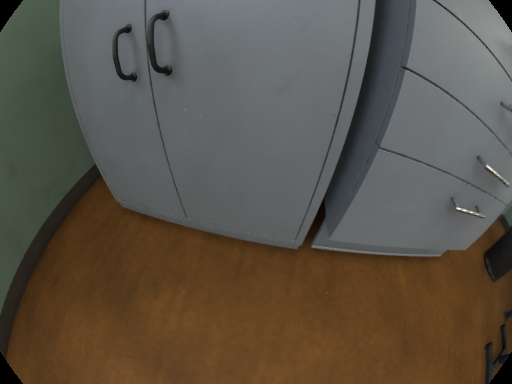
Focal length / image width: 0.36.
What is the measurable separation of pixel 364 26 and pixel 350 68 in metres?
0.076

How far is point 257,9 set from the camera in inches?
6.54

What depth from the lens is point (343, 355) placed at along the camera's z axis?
0.313m

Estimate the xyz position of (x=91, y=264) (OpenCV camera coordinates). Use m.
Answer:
(-0.610, 0.269, 0.439)

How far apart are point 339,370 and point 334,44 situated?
2.320 feet

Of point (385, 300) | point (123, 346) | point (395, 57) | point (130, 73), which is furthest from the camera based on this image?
point (385, 300)

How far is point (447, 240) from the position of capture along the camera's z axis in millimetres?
342

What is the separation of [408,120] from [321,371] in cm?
59.0

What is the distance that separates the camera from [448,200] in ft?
0.838

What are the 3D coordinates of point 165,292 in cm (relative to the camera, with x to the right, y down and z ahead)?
(-26.7, 29.7, 43.4)

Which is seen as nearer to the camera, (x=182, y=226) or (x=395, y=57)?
(x=395, y=57)

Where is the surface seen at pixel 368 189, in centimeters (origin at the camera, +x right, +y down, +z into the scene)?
(21.2, -0.5, 29.8)

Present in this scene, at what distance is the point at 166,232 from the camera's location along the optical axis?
23.08 inches

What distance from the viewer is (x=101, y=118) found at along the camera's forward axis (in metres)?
0.339

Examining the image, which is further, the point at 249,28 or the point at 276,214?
the point at 276,214

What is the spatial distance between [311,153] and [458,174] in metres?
0.345

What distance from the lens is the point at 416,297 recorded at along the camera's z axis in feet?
1.312

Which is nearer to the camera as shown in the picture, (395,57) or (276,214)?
(395,57)

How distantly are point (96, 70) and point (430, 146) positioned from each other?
2.343 ft

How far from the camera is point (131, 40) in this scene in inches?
7.96

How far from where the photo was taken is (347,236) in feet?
1.324

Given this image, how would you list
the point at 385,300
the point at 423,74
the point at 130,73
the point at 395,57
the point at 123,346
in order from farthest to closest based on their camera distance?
1. the point at 385,300
2. the point at 123,346
3. the point at 130,73
4. the point at 395,57
5. the point at 423,74

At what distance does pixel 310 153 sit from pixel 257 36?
0.728 feet
